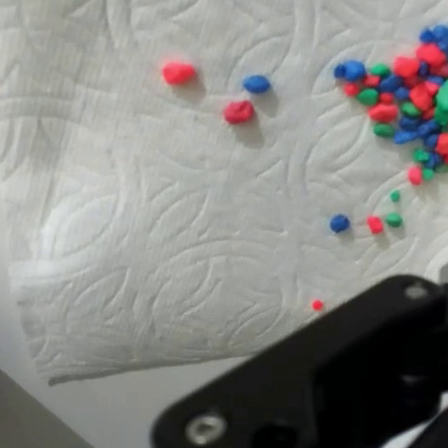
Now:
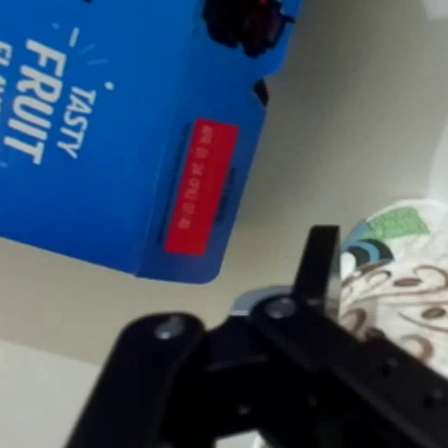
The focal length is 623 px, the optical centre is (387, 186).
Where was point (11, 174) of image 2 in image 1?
out of view
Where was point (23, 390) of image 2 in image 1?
out of view
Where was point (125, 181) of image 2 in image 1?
out of view
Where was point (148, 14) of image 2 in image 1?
out of view
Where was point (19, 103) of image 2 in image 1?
out of view
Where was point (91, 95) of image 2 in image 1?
out of view
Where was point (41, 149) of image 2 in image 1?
out of view
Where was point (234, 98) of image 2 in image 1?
out of view
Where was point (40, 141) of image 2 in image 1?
out of view
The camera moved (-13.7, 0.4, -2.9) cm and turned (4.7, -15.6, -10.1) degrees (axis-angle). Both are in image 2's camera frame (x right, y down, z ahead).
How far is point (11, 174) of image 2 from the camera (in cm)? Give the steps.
Match in image 1: out of view, so can't triangulate
Depth: about 19.6 cm
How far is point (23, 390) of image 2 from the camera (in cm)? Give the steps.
Match in image 1: out of view, so can't triangulate
Depth: about 29.4 cm
